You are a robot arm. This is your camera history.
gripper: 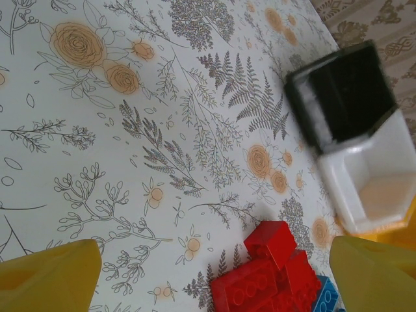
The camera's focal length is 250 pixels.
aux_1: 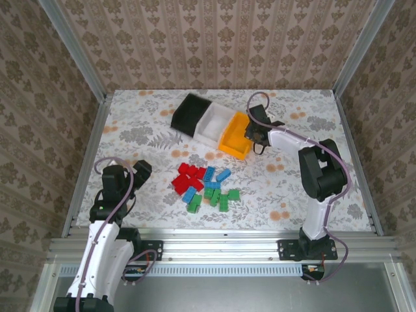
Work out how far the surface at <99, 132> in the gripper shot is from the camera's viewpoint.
19.9cm
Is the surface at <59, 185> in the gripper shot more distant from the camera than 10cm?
yep
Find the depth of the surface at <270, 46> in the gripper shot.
37.1cm
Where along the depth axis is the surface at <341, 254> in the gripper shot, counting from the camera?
8.6cm
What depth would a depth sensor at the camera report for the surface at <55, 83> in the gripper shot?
18.6cm
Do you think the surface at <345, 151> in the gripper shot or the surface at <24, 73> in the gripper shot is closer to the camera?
the surface at <24, 73> in the gripper shot
